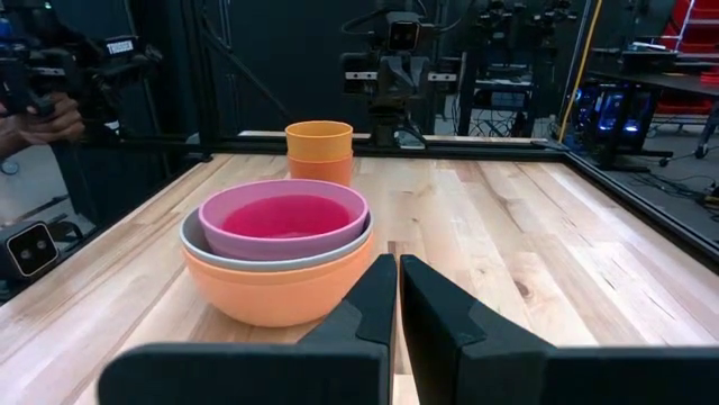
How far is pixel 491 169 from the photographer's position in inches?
27.28

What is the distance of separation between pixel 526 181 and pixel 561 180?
0.219 ft

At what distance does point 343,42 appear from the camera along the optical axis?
1.256 metres

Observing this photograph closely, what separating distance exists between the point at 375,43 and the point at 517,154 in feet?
1.225

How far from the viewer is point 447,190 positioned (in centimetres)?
59.9

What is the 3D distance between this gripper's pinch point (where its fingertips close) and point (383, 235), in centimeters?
35.6

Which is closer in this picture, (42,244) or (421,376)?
(421,376)

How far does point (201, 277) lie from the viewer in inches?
11.26

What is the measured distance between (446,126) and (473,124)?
23.6cm

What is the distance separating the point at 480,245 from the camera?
0.444 m

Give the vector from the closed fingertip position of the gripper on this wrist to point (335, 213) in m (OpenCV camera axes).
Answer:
(-0.038, -0.011, 0.270)

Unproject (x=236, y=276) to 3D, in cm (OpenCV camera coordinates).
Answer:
(-9.3, 5.3, 27.0)

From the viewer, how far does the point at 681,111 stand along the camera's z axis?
3.487 meters

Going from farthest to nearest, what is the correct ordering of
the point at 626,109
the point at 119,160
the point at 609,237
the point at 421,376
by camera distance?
the point at 626,109
the point at 119,160
the point at 609,237
the point at 421,376

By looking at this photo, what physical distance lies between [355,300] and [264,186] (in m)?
0.336

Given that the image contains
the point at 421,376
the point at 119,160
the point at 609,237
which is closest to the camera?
the point at 421,376

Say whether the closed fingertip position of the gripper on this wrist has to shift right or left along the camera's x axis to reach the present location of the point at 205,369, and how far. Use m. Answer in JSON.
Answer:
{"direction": "left", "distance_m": 0.025}

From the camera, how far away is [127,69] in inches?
28.40

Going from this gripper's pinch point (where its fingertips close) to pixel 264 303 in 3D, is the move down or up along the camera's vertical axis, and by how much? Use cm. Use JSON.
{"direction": "down", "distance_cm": 5.8}

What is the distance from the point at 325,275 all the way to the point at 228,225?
0.413ft

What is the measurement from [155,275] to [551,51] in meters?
2.759

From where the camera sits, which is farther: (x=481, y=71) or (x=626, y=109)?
(x=626, y=109)

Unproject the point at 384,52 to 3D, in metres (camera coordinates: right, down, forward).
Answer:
(0.035, -0.232, 0.551)

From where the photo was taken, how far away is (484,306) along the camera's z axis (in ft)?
0.236

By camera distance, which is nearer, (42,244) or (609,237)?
(42,244)

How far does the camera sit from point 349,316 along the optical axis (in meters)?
0.066

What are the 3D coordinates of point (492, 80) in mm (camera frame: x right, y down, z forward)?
(924, -881, 2556)
